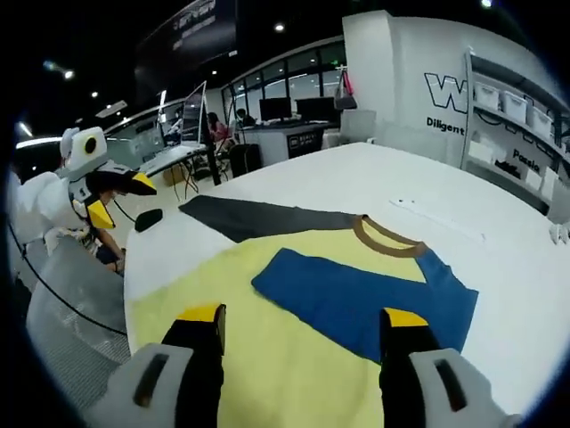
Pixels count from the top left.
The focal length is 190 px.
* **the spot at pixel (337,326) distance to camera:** 18.0 cm
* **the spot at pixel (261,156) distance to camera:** 238.0 cm
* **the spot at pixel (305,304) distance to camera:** 20.9 cm
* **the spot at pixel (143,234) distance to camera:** 37.2 cm
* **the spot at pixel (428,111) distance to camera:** 159.0 cm
